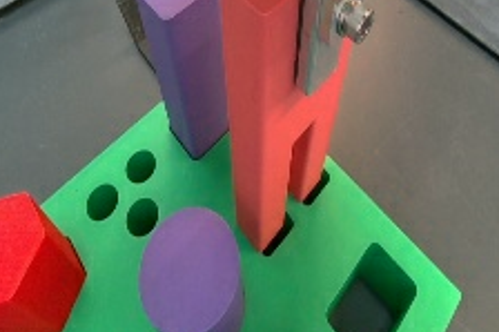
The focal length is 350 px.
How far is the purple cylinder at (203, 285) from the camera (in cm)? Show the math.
Actual span ≈ 4.9 cm
Edge pixels: (140, 293), (242, 281)
Span in pixels = √((242 − 140)² + (293 − 281)²) = 103 px
Distance from the camera = focal length × actual span ÷ span in pixels = 350 × 4.9 ÷ 103 = 16.7 cm
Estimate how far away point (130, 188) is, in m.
0.250
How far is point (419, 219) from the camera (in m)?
0.291
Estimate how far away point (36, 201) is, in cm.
30.0
